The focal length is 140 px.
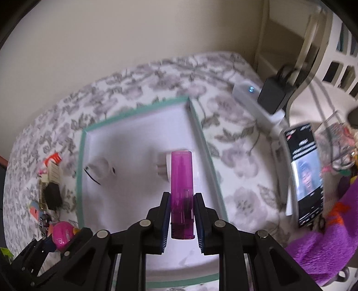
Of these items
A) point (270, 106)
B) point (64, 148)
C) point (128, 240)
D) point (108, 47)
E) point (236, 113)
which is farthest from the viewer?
point (108, 47)

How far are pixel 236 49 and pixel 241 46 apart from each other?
0.080 feet

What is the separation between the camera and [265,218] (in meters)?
0.17

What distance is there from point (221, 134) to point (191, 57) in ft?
0.96

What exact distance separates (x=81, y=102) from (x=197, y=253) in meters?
0.48

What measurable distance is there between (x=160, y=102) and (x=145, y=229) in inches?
8.93

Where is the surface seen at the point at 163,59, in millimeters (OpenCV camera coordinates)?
(-47, -269, 385)

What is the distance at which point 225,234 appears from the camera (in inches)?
2.44

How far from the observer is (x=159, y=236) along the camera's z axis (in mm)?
66

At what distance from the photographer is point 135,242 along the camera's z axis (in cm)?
5.6

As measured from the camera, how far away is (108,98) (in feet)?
1.09

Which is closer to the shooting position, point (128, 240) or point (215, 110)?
point (128, 240)

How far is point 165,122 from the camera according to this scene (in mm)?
265

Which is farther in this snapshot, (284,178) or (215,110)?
(215,110)

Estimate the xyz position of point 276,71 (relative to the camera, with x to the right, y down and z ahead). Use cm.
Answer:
(29.8, -23.8, 31.6)

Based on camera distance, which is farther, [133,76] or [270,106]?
[133,76]

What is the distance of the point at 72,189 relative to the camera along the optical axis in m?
0.23

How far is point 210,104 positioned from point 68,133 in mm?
370

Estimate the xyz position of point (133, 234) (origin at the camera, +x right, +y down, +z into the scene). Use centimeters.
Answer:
(-2.5, 4.7, 6.3)

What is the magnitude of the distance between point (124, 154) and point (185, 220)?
0.587 ft

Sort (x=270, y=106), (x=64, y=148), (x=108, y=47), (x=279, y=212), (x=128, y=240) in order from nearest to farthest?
(x=128, y=240), (x=279, y=212), (x=270, y=106), (x=64, y=148), (x=108, y=47)

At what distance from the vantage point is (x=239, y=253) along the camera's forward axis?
46 millimetres

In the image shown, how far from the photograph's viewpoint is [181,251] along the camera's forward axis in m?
0.16
